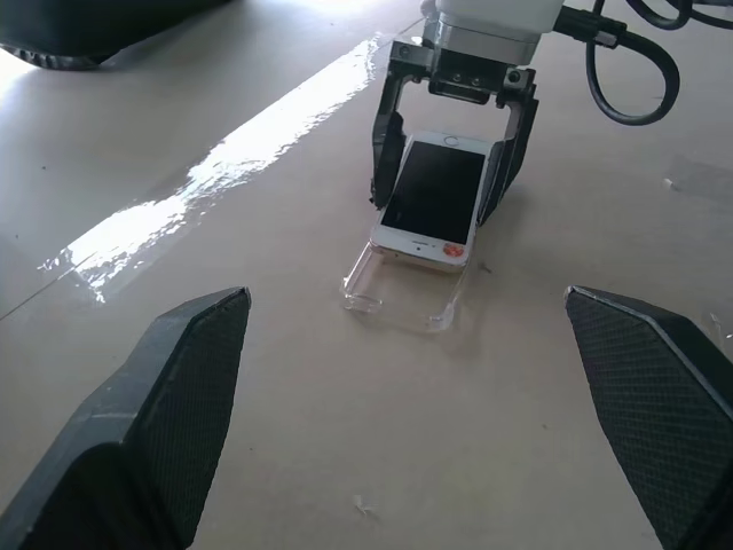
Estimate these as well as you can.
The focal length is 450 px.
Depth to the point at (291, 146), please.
31.8 cm
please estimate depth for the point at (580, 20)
20.4 cm
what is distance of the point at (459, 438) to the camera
17.5 cm
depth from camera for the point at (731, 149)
31.5 cm
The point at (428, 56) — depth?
23.1 cm
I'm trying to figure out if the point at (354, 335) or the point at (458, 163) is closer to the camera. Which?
the point at (354, 335)
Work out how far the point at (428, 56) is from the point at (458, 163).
6.9 cm
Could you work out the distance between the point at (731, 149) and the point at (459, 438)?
30.4 cm
